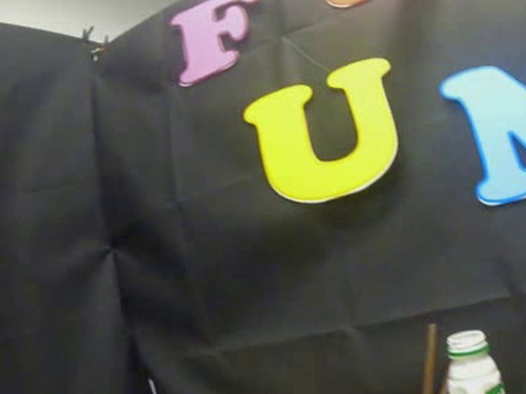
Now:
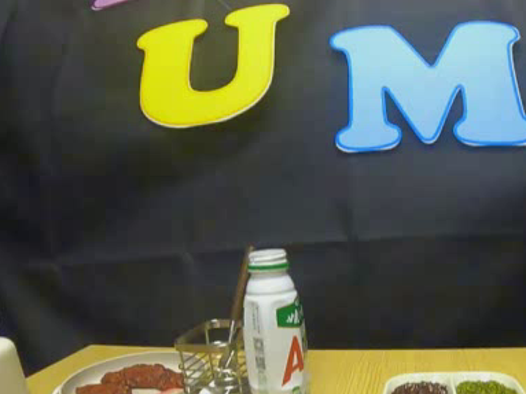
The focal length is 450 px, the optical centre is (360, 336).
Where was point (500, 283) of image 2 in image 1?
out of view
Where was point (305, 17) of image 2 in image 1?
[406, 68]
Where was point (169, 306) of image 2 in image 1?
[341, 381]
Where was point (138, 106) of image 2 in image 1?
[267, 184]
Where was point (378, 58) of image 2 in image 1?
[493, 101]
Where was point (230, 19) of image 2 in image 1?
[332, 81]
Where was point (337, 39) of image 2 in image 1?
[446, 87]
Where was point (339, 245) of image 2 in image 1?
[504, 300]
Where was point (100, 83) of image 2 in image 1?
[220, 162]
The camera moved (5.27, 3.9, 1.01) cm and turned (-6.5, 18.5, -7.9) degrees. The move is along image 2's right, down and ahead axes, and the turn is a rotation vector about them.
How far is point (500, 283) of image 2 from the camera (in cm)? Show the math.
Match in image 1: out of view, so can't triangulate
Depth ≈ 73.6 cm
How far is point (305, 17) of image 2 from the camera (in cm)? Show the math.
Match in image 1: (406, 68)
Lens distortion: too large to triangulate
Depth ≈ 63.5 cm
